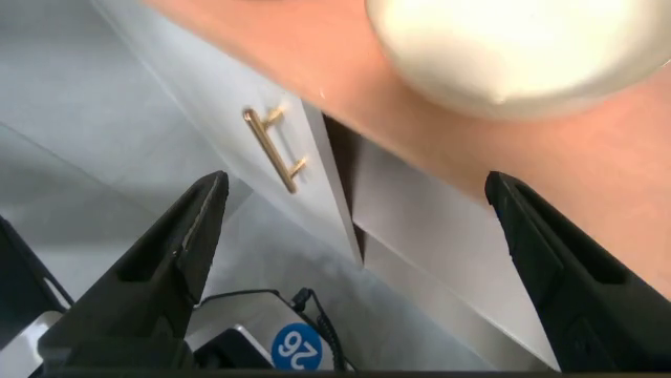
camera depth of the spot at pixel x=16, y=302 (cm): 37.7
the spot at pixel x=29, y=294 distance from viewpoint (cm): 38.7
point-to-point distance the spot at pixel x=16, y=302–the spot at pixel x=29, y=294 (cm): 1.3
